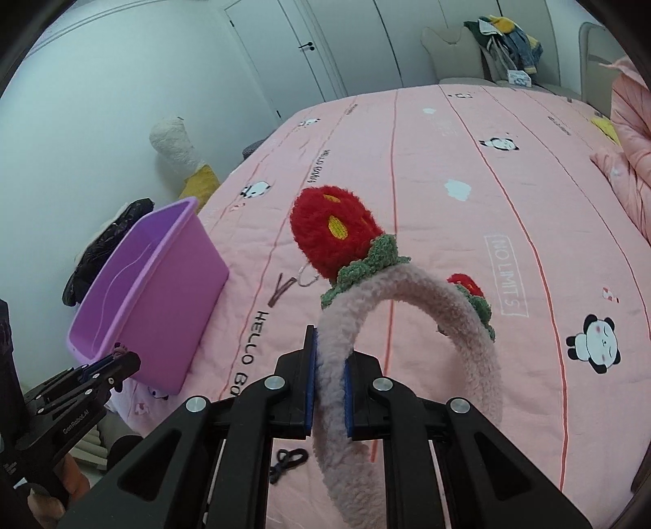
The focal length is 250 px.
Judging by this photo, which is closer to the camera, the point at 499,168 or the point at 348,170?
the point at 499,168

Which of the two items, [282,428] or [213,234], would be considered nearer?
[282,428]

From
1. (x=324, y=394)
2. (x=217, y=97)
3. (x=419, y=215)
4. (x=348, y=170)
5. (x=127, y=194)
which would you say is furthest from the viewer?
(x=217, y=97)

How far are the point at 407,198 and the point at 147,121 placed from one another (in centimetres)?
209.5

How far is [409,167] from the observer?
1.829 feet

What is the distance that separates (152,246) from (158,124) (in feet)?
4.52

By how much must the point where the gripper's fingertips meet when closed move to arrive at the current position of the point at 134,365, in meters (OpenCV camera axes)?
(-0.164, 0.038, 0.025)

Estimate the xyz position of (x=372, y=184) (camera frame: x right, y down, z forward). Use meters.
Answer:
(0.107, -0.221, 0.556)

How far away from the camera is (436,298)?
12.7cm

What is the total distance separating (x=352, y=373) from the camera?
84 mm

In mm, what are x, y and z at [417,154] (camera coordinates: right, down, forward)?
(244, -335, 586)

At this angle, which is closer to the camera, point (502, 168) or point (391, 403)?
point (391, 403)

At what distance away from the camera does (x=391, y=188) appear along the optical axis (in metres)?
0.52

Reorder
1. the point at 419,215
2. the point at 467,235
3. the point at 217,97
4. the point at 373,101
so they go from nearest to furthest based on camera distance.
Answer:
1. the point at 467,235
2. the point at 419,215
3. the point at 373,101
4. the point at 217,97

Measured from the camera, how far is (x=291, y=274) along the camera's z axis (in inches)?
18.06

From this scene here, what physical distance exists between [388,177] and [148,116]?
2039mm

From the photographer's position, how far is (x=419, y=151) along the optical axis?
589mm

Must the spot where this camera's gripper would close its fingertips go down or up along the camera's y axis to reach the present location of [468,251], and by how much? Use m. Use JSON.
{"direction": "up", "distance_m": 0.080}

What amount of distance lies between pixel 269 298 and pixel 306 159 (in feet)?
1.75

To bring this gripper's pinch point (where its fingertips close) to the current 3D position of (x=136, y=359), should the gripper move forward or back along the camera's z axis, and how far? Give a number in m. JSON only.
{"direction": "forward", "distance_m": 0.029}

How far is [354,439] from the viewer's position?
0.06m

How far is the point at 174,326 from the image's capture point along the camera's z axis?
1.184 feet

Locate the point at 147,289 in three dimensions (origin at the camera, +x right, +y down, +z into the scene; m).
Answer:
(-0.267, 0.017, 0.301)

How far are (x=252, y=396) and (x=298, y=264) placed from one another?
40.6 centimetres

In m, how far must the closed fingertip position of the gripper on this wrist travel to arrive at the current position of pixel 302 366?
0.04

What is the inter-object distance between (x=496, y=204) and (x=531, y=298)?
220mm

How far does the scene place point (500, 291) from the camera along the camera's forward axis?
0.30 m
